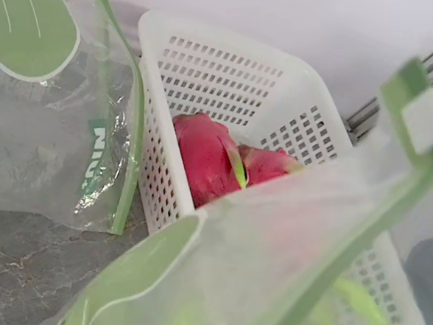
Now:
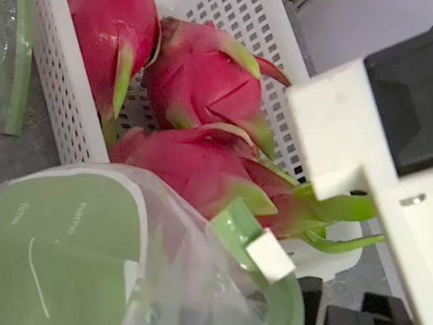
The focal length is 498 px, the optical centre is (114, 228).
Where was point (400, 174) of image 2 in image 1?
moved
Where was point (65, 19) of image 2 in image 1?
[172, 142]
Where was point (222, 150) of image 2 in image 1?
hidden
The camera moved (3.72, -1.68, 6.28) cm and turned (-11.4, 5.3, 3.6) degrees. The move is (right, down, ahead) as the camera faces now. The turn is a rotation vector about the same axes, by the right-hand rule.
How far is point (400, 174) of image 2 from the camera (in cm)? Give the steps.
Same point in image 1: it moved, so can't triangulate
Depth by eye ≈ 12.8 cm
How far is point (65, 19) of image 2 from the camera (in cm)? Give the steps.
Same point in image 1: (172, 142)
Lens distortion: small, but non-square pixels can throw off triangulation
Depth by eye ≈ 33.1 cm
